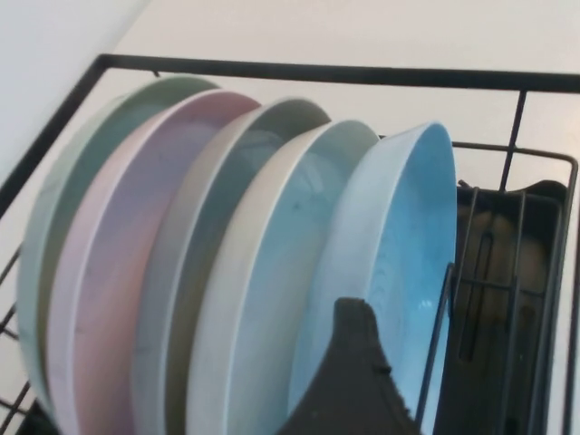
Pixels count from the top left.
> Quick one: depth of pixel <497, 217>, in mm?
344 mm
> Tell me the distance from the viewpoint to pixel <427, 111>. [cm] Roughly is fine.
42 cm
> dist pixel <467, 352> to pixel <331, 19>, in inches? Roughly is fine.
13 in
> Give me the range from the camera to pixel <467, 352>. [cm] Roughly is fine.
31 cm
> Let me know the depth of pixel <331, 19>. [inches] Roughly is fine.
20 in
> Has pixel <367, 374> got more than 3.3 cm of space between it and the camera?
yes
